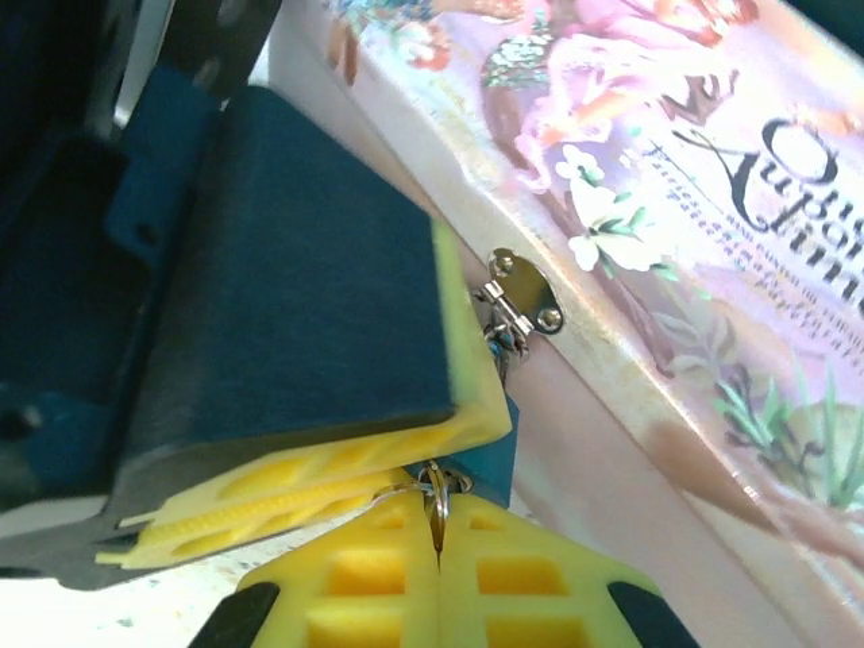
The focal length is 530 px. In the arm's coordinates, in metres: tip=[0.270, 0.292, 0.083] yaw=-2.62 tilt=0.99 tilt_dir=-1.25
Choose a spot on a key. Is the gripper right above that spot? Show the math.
Key: at (435, 498)
Where the gripper would land: (441, 525)
Gap right in the picture ≈ -0.004 m
Gap up in the picture ≈ 0.003 m
Picture right, in the arm's axes = (cos(yaw), sin(yaw)) = (cos(-2.62), sin(-2.62)) = (-0.867, -0.498)
Picture up, in the arm's axes = (-sin(yaw), cos(yaw)) = (0.498, -0.867)
Move = gap right × picture right + gap up × picture up = -0.004 × (-0.867, -0.498) + 0.003 × (0.498, -0.867) = (0.005, -0.001) m
Target = tip + move = (0.270, 0.292) + (0.005, -0.001) = (0.275, 0.291) m
Distance to move = √(0.005² + (-0.001)²) = 0.005 m
Lined up (within 0.02 m)? 0.005 < 0.02, so yes
